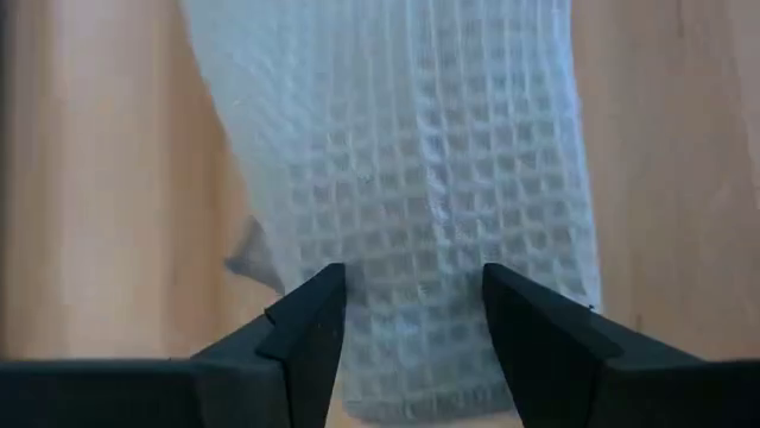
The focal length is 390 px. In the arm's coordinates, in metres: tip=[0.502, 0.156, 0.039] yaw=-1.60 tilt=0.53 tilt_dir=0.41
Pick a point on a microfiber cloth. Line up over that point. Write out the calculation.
Microfiber cloth: at (415, 178)
Where the gripper would land: (418, 284)
Gap right in the image ≈ 0.001 m
Gap up in the image ≈ 0.029 m
Image right, in the arm's axes = (cos(yaw), sin(yaw)) = (cos(-1.60), sin(-1.60)) = (-0.029, -1.000)
Image up, in the arm's axes = (-sin(yaw), cos(yaw)) = (1.000, -0.029)
Move = gap right * image right + gap up * image up = 0.001 * (-0.029, -1.000) + 0.029 * (1.000, -0.029) = (0.029, -0.002) m
Goal = tip + move = (0.502, 0.156) + (0.029, -0.002) = (0.531, 0.154) m
Distance to move = sqrt(0.029^2 + (-0.002)^2) = 0.029 m
Lined up before moving (within 0.02 m)? 0.029 >= 0.02, so no
